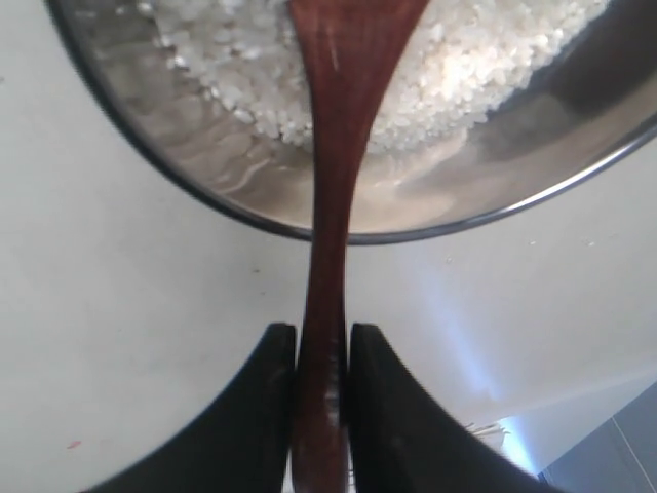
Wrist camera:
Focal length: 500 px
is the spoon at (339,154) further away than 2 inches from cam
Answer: Yes.
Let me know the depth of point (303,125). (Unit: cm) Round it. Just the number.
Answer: 12
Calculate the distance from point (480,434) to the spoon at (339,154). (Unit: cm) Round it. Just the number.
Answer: 62
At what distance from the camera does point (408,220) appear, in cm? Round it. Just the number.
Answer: 13
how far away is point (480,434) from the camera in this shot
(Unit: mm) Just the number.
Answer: 618
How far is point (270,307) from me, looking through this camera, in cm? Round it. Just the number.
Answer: 27
